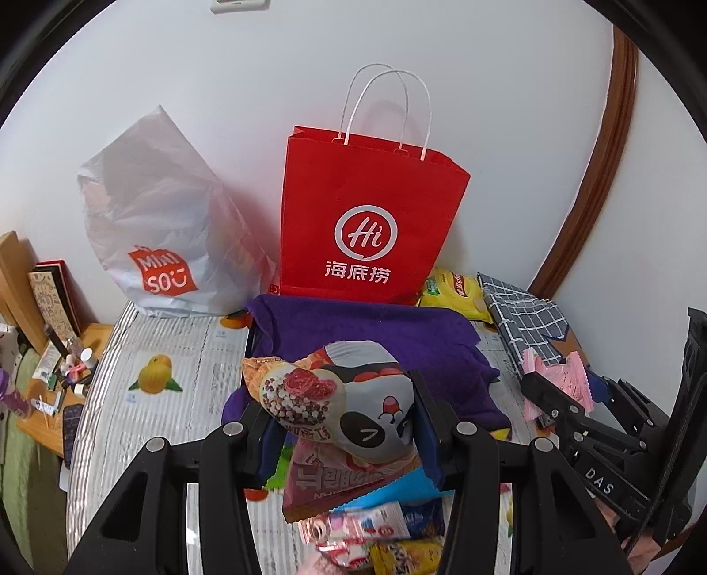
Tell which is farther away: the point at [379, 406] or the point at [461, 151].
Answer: The point at [461, 151] is further.
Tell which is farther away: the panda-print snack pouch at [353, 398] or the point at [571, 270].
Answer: The point at [571, 270] is further.
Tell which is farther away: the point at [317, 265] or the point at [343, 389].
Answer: The point at [317, 265] is further.
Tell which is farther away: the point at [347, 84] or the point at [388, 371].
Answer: The point at [347, 84] is further.
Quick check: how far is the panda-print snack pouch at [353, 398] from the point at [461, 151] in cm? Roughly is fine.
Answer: Around 47 cm.
